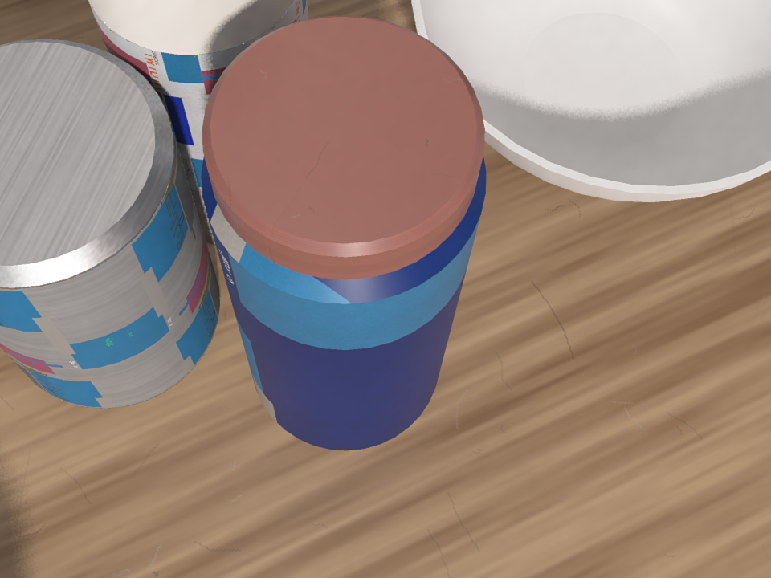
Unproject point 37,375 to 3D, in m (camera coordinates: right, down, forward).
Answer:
(-0.109, 0.027, 0.312)

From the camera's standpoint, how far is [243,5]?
248 mm

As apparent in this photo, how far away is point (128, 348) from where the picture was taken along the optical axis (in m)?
0.294

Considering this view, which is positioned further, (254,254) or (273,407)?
(273,407)

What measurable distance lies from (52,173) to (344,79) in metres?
0.085

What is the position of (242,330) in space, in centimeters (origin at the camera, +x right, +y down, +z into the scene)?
(-3.9, 1.1, 27.0)

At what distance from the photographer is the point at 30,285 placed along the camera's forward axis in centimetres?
24.1

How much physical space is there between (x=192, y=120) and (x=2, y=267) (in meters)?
0.075

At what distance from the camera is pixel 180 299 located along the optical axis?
296 mm

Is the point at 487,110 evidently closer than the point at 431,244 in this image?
No

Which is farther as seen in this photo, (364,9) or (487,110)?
(364,9)

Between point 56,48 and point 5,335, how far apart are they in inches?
3.16

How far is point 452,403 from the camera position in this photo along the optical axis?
34.3 centimetres

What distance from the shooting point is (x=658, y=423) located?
34.3cm

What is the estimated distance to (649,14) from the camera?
40.8 centimetres

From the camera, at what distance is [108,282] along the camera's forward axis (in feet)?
0.836

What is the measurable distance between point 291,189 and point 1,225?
86mm
